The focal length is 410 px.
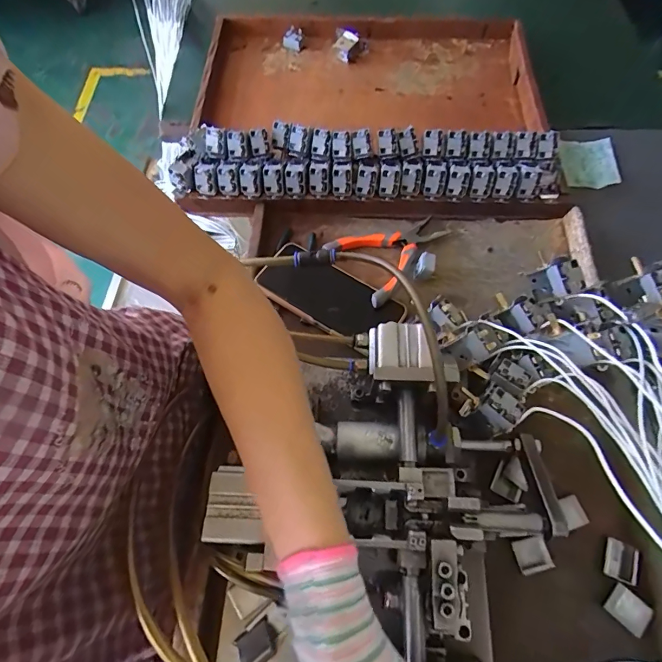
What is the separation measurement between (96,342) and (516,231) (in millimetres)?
485

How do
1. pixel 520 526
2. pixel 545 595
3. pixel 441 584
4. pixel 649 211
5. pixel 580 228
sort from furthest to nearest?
pixel 649 211 → pixel 580 228 → pixel 545 595 → pixel 520 526 → pixel 441 584

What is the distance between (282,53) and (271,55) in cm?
3.5

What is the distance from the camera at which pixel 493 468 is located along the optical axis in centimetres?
40.2

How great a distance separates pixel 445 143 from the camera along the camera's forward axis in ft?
1.682

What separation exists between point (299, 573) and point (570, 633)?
27.8cm

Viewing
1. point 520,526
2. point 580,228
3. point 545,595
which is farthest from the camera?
point 580,228

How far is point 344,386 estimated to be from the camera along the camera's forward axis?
1.402ft

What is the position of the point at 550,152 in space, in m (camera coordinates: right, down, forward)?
(0.278, -0.226, 0.518)

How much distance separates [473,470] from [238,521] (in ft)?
0.767

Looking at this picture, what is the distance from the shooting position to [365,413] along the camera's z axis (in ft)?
1.341

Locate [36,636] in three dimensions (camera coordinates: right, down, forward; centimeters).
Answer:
(-16.9, 17.5, 23.4)

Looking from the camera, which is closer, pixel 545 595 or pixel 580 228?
pixel 545 595

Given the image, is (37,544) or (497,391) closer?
(37,544)

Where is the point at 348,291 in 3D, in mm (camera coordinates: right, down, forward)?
(20, -45, 472)

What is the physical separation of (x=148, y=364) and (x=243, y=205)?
11.18 inches

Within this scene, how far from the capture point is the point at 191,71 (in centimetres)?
71.4

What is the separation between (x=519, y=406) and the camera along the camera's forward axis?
1.149 ft

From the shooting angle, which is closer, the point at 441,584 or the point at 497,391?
the point at 441,584

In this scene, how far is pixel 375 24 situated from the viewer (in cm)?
71.5

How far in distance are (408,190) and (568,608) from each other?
0.447 metres

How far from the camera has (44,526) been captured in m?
0.225

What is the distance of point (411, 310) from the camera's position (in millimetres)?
464
